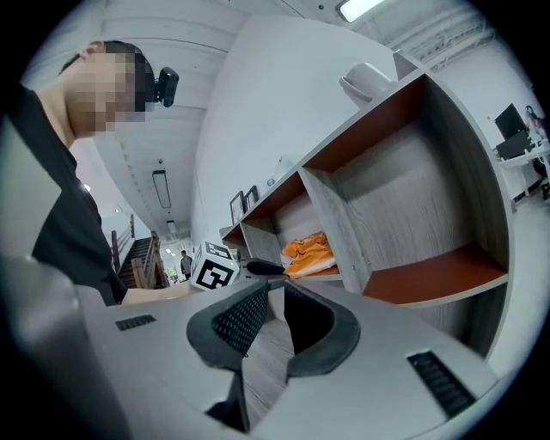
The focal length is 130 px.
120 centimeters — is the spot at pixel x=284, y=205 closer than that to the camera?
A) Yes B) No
A) Yes
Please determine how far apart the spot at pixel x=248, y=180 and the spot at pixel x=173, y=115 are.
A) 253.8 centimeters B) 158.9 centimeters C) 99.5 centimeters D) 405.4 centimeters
B) 158.9 centimeters
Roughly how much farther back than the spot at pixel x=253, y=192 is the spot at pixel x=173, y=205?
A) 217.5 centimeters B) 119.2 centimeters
A) 217.5 centimeters
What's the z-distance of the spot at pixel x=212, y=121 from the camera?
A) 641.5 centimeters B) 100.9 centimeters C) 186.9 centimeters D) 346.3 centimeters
B) 100.9 centimeters
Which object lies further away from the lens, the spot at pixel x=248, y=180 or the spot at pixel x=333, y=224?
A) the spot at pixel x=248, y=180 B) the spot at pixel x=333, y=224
A) the spot at pixel x=248, y=180
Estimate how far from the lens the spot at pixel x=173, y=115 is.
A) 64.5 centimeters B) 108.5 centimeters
B) 108.5 centimeters
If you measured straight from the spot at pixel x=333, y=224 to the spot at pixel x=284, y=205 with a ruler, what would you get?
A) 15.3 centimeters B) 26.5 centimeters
B) 26.5 centimeters
